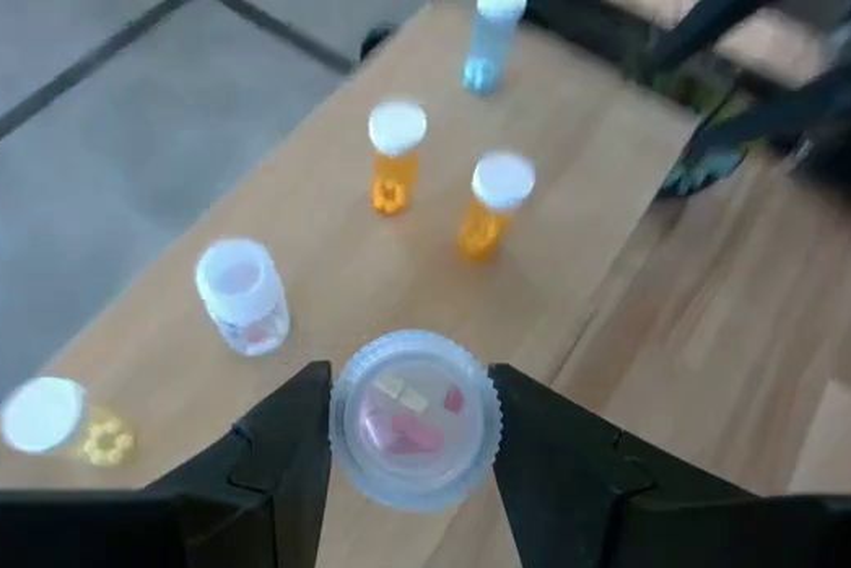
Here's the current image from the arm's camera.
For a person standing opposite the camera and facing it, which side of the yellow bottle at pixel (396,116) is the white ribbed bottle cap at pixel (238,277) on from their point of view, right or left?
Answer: right
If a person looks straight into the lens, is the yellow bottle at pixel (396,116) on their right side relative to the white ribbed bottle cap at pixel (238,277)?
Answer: no
